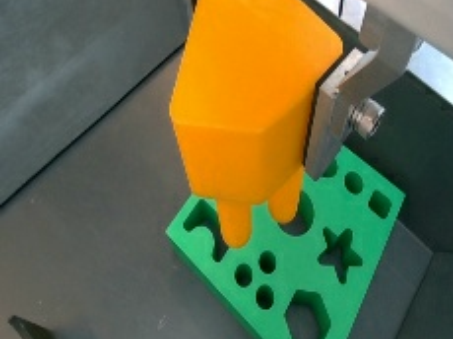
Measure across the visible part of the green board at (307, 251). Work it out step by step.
Actual size ≈ 24.0 cm
Opposite edges: (237, 315), (384, 181)
Size in the image = √((384 − 237)² + (315 − 181)²) = 199 px
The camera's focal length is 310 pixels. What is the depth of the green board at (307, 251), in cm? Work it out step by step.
Depth = focal length × actual size ÷ size in the image = 310 × 24.0 ÷ 199 = 37.4 cm
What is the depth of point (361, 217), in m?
0.40
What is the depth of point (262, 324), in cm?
34.9
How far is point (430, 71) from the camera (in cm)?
56.4
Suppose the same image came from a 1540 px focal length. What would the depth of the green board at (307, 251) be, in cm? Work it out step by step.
Depth = focal length × actual size ÷ size in the image = 1540 × 24.0 ÷ 199 = 185.7 cm
